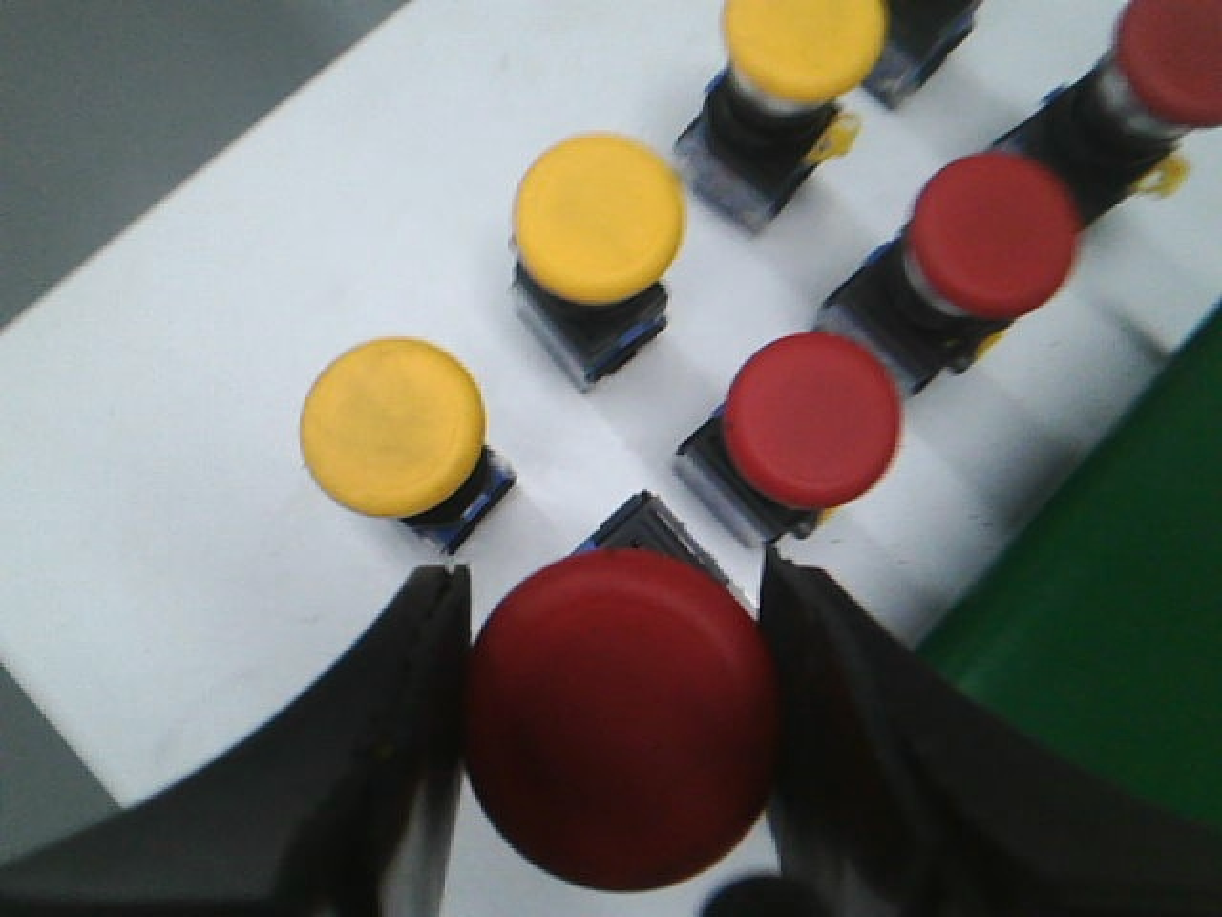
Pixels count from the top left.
Considering only the image's vertical axis, the way the yellow button at column 392, row 415 lies from the red button at column 621, row 679 is up.
Moving the yellow button at column 392, row 415 over to the red button at column 621, row 679 requires a horizontal shift in the frame to the right.
With the red button at column 621, row 679 as reference, camera depth of the yellow button at column 392, row 415: farther.
